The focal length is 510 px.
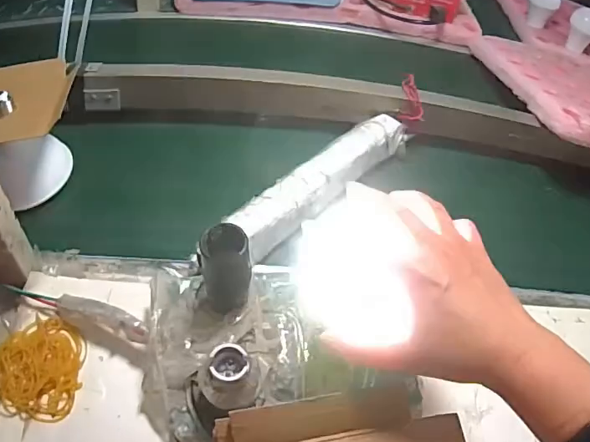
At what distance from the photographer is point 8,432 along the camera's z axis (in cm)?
36.4

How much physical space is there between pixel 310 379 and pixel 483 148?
41.3 centimetres

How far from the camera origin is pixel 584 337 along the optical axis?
48.7 cm

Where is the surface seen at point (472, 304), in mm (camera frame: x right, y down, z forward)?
(103, 47, 282)

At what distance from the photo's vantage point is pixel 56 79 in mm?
519

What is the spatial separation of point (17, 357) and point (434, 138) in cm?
54.2

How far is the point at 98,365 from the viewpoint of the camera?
418 mm

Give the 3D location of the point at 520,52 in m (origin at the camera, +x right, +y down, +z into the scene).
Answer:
(0.358, -0.292, 0.759)

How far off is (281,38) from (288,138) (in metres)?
0.290

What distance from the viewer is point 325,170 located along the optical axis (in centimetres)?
53.7

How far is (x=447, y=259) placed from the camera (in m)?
0.301

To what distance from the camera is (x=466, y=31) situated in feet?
2.765

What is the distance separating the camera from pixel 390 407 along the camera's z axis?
30.6cm

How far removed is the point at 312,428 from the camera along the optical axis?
0.297 meters

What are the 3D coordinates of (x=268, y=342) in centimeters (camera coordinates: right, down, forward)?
(-2.2, 9.8, 41.0)
